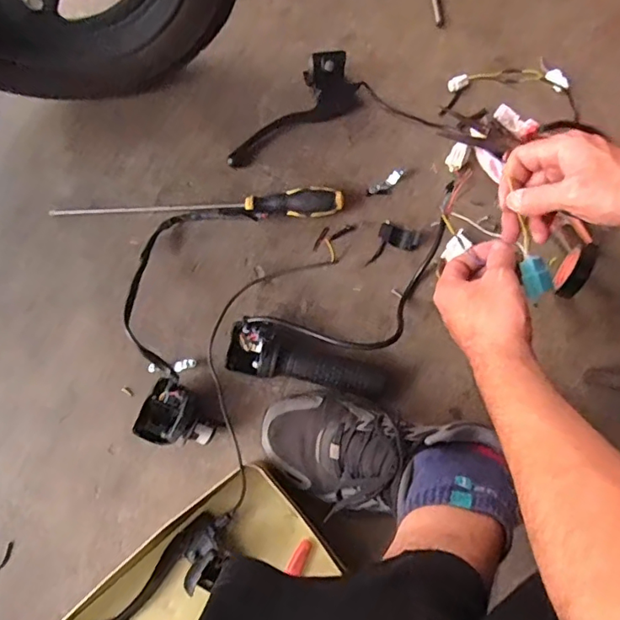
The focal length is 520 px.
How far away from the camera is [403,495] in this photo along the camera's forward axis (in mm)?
407

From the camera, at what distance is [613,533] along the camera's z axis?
228 mm

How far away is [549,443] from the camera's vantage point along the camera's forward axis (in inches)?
11.46

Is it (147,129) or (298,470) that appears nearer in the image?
(298,470)

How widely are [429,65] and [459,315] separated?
1.406 feet

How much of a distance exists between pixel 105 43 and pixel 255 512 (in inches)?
20.88

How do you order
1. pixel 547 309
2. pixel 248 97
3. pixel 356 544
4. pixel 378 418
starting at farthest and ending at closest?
pixel 248 97
pixel 547 309
pixel 356 544
pixel 378 418

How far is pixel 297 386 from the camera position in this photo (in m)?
0.568

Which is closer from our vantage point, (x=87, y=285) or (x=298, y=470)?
(x=298, y=470)

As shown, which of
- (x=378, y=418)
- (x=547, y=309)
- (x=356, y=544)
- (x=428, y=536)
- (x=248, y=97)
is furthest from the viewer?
(x=248, y=97)

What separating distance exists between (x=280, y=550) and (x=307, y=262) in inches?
12.15

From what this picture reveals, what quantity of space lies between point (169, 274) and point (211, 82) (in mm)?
257

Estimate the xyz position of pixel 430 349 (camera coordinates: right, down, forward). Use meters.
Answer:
(0.132, 0.043, 0.575)

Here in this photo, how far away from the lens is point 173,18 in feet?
1.796

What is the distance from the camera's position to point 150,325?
1.979ft

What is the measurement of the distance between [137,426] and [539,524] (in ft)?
1.263

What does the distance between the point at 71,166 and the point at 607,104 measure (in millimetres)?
676

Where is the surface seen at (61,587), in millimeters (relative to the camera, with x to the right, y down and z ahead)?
(-253, 283, 531)

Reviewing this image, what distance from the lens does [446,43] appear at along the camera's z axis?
692mm

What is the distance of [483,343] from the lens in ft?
1.257

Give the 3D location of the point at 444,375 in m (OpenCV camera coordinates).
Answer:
(0.146, 0.071, 0.567)

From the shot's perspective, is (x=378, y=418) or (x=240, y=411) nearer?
(x=378, y=418)

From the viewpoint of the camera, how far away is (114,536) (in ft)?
1.770
